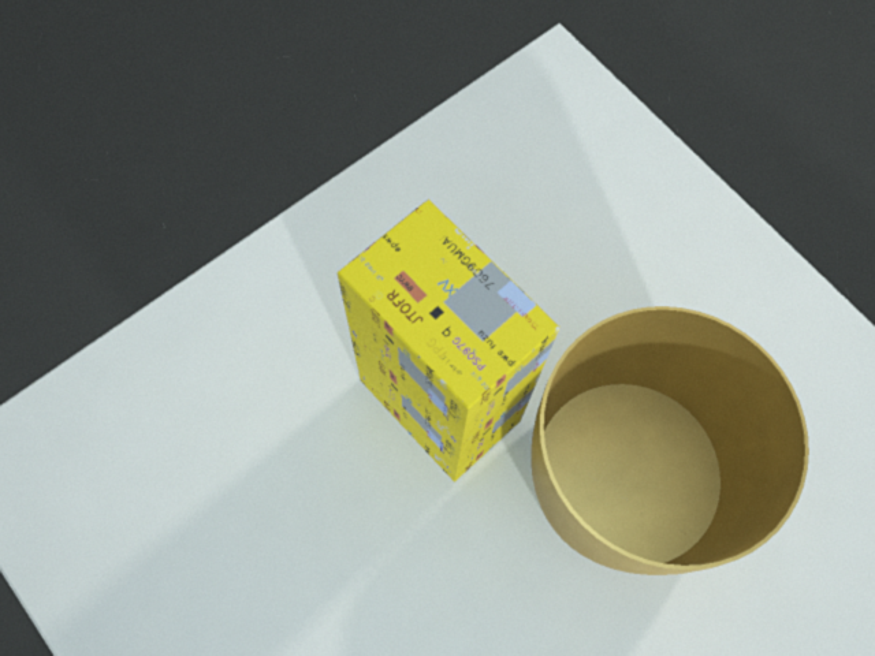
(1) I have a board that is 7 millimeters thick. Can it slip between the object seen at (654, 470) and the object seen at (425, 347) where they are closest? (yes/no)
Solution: no
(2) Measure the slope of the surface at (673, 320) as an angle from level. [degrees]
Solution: 89
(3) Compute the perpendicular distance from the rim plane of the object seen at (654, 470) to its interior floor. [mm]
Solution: 103
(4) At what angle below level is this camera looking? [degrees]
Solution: 70
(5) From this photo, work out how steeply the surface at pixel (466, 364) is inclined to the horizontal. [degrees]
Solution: 0
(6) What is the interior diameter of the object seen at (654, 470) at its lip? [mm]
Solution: 127
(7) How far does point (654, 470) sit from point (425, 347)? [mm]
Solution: 212
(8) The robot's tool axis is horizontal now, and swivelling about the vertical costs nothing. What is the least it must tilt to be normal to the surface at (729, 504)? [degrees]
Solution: 9
